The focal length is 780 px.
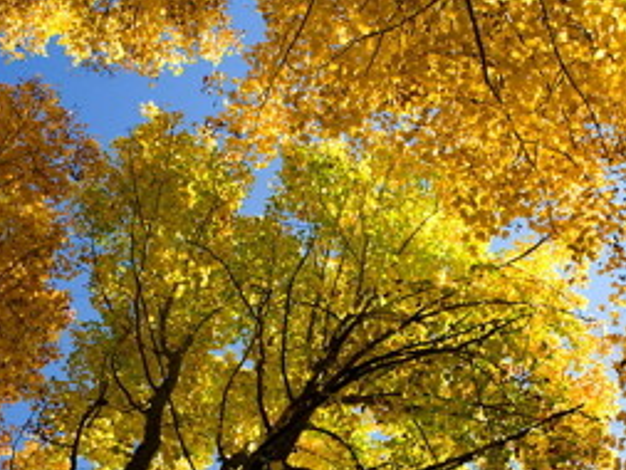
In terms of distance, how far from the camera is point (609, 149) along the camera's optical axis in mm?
5842

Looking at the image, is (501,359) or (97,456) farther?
(97,456)

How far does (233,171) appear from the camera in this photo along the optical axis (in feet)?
31.9

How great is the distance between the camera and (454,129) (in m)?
6.22

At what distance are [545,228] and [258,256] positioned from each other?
3455 millimetres

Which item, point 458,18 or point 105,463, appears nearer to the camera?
point 458,18

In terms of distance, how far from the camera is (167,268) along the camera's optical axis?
26.8 ft

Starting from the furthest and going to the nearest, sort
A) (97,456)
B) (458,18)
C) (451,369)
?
(97,456) > (451,369) > (458,18)

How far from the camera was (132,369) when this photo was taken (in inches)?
320

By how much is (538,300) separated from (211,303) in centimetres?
336

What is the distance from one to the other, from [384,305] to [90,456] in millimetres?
4541

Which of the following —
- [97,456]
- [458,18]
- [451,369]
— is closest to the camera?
[458,18]

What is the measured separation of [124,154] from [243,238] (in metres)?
2.06

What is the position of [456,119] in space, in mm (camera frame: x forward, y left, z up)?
(6170, -1120, 910)

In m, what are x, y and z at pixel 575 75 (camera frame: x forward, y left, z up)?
(5.76, -1.91, 1.17)

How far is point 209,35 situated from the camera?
373 inches

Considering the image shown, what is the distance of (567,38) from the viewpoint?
571 centimetres

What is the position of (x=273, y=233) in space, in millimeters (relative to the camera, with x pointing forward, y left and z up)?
(8950, 467, 20)

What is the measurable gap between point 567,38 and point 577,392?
18.0 ft

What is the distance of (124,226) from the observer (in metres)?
9.19

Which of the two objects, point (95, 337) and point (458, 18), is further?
point (95, 337)

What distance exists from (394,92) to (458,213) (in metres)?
1.16

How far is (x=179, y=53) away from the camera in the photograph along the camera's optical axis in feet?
32.6
